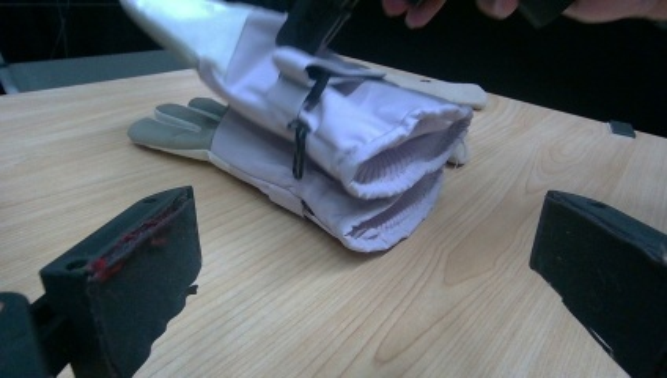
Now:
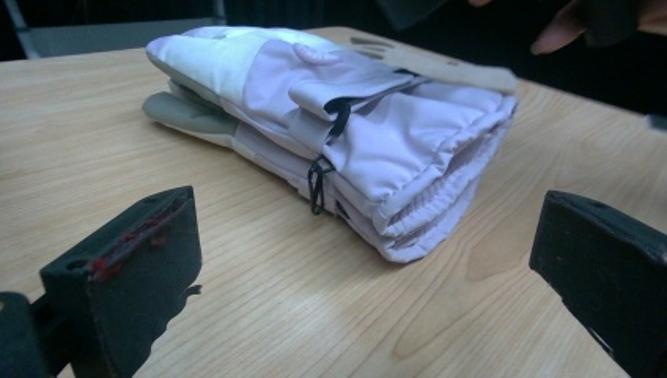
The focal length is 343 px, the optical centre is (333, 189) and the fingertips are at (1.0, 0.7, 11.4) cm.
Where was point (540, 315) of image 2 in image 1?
[514, 314]
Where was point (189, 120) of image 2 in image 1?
[170, 138]
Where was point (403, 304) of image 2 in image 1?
[383, 312]
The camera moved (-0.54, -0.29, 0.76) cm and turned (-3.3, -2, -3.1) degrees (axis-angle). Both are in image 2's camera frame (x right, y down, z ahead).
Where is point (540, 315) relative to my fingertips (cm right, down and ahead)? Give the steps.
Match in image 1: (514, 314)
Lens distortion: small
Corrected for the turn = (514, 314) rotated by (3.3, 2, 3.1) degrees = (519, 304)
Parallax in x = 519 - 540 = -21 px
Pixels from centre = 519 - 333 = 186 px
Depth = (focal length * move right - pixels from centre * move ahead) / parallax = (343 * (-0.54) - 186 * 0.76) / (-21) = (-185.22 - 141.36) / (-21) = -326.58 / (-21) = 15.6 cm
Right of the camera = (x - centre x) * depth / focal length = (540 - 333) * 15.6 / 343 = 9.4 cm
Down from the camera = (y - centre y) * depth / focal length = (315 - 189) * 15.6 / 343 = 5.7 cm
Offset = (right, down, depth) - fingertips = (9.4, 5.7, 15.6) - (1.0, 0.7, 11.4) = (8.4, 5.0, 4.2) cm
Would closing now pinch that exact spot? no
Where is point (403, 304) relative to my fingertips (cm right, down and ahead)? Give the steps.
Match in image 1: (383, 312)
Lens distortion: small
Corrected for the turn = (383, 312) rotated by (3.3, 2, 3.1) degrees = (388, 294)
Parallax in x = 388 - 403 = -15 px
Pixels from centre = 388 - 333 = 55 px
Depth = (focal length * move right - pixels from centre * move ahead) / parallax = (343 * (-0.54) - 55 * 0.76) / (-15) = (-185.22 - 41.8) / (-15) = -227.02 / (-15) = 15.1 cm
Right of the camera = (x - centre x) * depth / focal length = (403 - 333) * 15.1 / 343 = 3.1 cm
Down from the camera = (y - centre y) * depth / focal length = (304 - 189) * 15.1 / 343 = 5.1 cm
Offset = (right, down, depth) - fingertips = (3.1, 5.1, 15.1) - (1.0, 0.7, 11.4) = (2.1, 4.4, 3.7) cm
Would closing now pinch that exact spot? no
